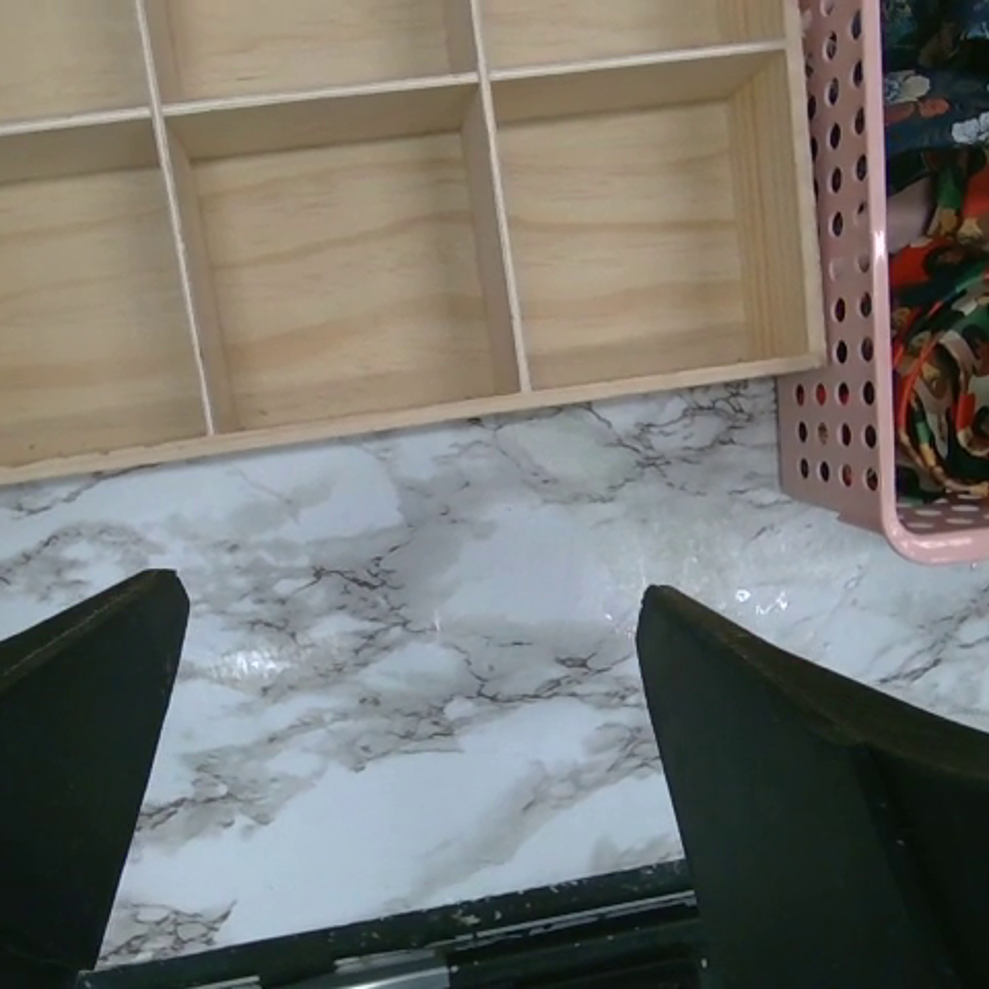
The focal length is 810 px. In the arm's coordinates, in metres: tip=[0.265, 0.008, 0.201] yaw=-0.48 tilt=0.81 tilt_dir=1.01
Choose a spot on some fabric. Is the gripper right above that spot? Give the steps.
Fabric: at (967, 279)
Where the gripper would land: (375, 521)
Gap right in the image ≈ 0.212 m
Gap up in the image ≈ 0.091 m
Image right, in the arm's axes = (cos(yaw), sin(yaw)) = (cos(-0.48), sin(-0.48)) = (0.887, -0.462)
Image up, in the arm's axes = (-sin(yaw), cos(yaw)) = (0.462, 0.887)
Move = gap right * image right + gap up * image up = 0.212 * (0.887, -0.462) + 0.091 * (0.462, 0.887) = (0.230, -0.017) m
Target = tip + move = (0.265, 0.008) + (0.230, -0.017) = (0.495, -0.009) m
Length of the move = sqrt(0.230^2 + (-0.017)^2) = 0.231 m
Lined up (within 0.02 m)? 0.231 >= 0.02, so no
